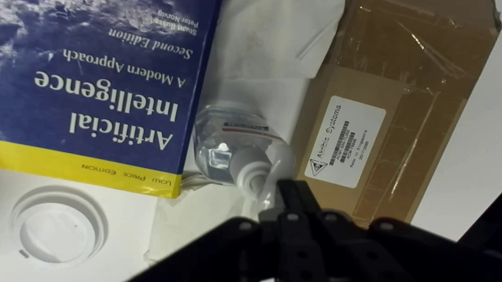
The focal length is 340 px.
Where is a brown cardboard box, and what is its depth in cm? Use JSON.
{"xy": [391, 85], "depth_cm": 29.1}
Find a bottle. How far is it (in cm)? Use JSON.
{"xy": [244, 157], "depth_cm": 21.0}
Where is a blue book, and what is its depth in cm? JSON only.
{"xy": [78, 69], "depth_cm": 26.0}
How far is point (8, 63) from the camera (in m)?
0.250
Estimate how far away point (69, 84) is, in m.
0.262
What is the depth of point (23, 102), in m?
0.261
